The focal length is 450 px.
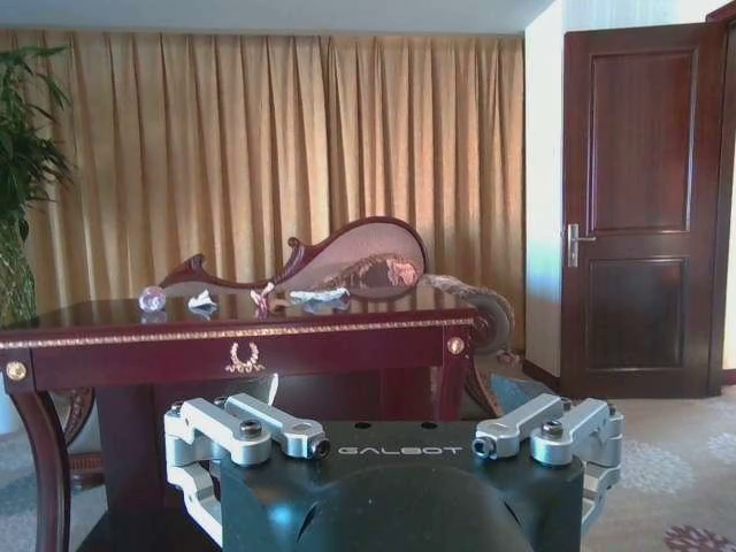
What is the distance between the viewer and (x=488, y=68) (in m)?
3.31

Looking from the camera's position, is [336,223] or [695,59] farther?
[336,223]

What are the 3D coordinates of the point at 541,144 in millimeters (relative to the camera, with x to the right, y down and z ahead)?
(1092, -826, 2759)

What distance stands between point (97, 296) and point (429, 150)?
8.389 ft

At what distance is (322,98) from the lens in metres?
3.15

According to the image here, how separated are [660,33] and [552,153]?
0.77 meters

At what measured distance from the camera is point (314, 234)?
3236 millimetres

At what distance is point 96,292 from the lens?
307.0cm

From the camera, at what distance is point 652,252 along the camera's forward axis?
2.47 metres

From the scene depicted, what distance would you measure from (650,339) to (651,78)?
1.42m

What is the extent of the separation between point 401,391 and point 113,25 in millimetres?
2911

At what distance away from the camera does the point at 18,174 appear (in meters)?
2.31

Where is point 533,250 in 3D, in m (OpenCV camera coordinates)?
(1.107, -0.185, 2.935)

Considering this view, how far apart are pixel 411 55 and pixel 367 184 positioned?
0.98 m

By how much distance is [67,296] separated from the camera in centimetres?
308.3

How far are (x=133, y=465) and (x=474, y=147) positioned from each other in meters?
2.93

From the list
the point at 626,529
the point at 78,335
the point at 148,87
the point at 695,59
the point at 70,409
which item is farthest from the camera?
the point at 148,87

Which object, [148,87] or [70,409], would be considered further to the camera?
[148,87]

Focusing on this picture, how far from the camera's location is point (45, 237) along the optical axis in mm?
3030

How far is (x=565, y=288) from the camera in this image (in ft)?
8.30

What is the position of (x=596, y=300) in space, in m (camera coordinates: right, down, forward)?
(1.309, 0.126, 2.520)

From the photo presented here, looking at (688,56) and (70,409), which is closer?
(70,409)

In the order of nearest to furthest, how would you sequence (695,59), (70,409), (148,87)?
(70,409) → (695,59) → (148,87)
